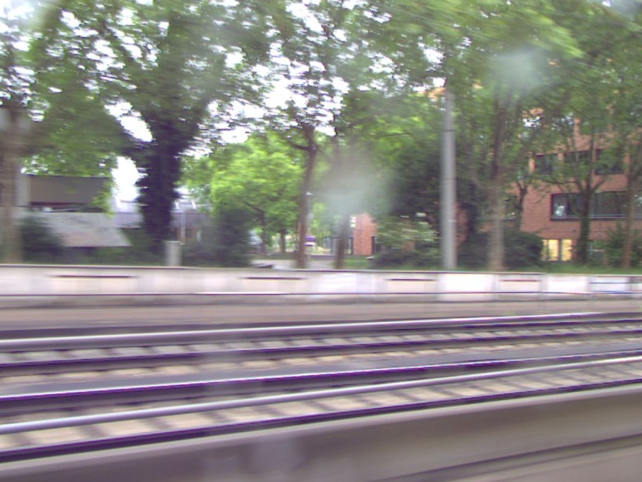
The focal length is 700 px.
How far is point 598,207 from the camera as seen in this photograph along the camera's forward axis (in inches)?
2353

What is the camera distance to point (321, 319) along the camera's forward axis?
1334 centimetres

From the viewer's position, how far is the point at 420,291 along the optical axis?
18.6m

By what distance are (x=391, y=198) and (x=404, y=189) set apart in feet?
7.10

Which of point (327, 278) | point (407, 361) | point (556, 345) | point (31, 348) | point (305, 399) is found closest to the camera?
point (305, 399)

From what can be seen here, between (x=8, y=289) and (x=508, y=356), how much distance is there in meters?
8.63

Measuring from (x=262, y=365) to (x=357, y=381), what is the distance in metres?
1.68

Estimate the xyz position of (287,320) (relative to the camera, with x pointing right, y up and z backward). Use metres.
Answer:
(-0.63, -1.41, -12.95)

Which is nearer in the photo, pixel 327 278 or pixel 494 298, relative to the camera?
pixel 327 278

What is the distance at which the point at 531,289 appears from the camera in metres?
21.5

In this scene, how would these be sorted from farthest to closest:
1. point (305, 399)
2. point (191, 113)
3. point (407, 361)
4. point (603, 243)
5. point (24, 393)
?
point (603, 243) > point (191, 113) > point (407, 361) > point (305, 399) > point (24, 393)

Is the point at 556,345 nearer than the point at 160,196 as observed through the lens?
Yes

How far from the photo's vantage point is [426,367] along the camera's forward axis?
10439mm

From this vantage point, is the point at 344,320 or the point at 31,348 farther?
the point at 344,320

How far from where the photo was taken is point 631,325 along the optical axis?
15.9 metres

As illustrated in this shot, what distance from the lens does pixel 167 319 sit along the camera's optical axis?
12315 mm

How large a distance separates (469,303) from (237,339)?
8390 millimetres

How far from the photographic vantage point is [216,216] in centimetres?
3295

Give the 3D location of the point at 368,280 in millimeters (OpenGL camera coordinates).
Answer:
(1099, -932, -17509)

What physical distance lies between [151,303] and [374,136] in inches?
1157

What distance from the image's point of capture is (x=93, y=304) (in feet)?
42.7

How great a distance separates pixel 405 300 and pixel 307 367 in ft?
28.2

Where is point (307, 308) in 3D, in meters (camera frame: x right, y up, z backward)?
(-0.32, -1.39, -15.18)
